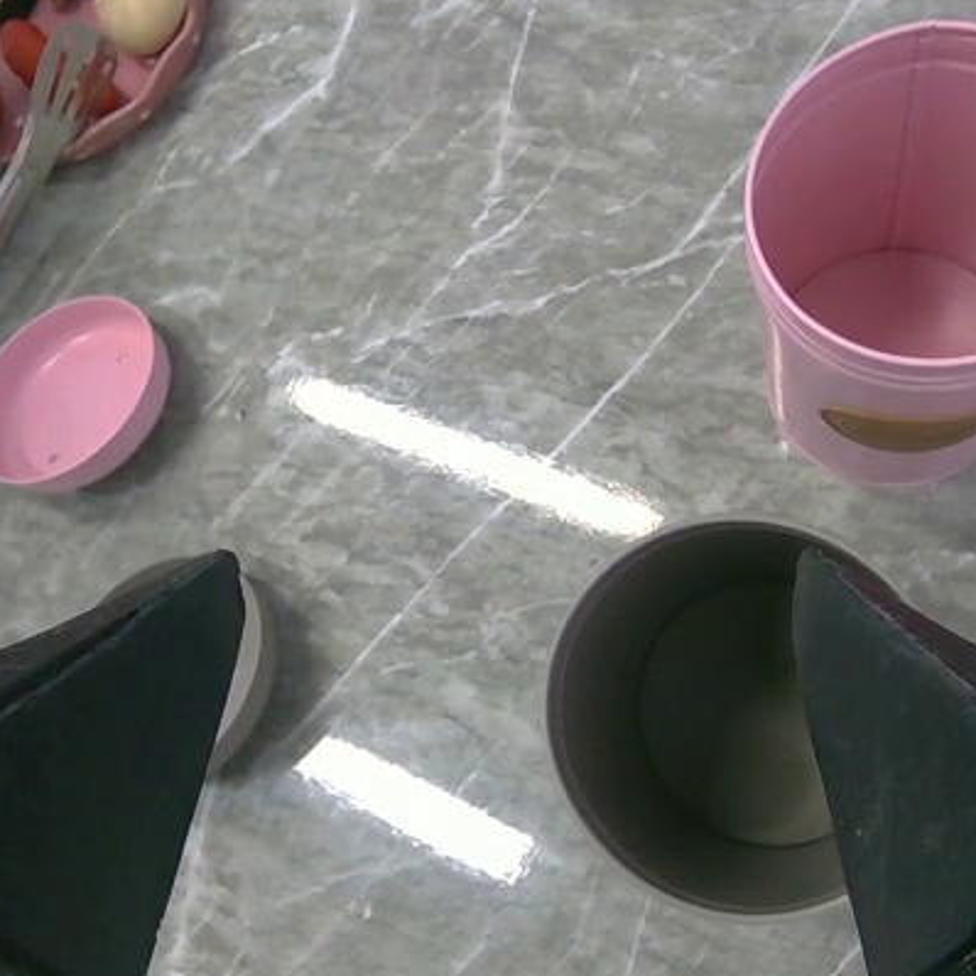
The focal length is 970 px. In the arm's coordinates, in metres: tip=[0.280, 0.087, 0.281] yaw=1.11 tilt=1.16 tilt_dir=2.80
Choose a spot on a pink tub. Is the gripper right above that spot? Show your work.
Pink tub: pixel (945, 182)
Spot straight below the gripper: (717, 671)
Gap right in the picture ≈ 0.099 m
Gap up in the picture ≈ 0.171 m
Picture right, in the arm's axes = (cos(yaw), sin(yaw)) = (cos(1.11), sin(1.11)) = (0.445, 0.896)
Picture up, in the arm's axes = (-sin(yaw), cos(yaw)) = (-0.896, 0.445)
Move = gap right × picture right + gap up × picture up = 0.099 × (0.445, 0.896) + 0.171 × (-0.896, 0.445) = (-0.109, 0.165) m
New position = tip + move = (0.280, 0.087) + (-0.109, 0.165) = (0.171, 0.252) m
Distance to move = √((-0.109)² + 0.165²) = 0.198 m
Lined up (within 0.02 m)? 0.198 ≥ 0.02, so no
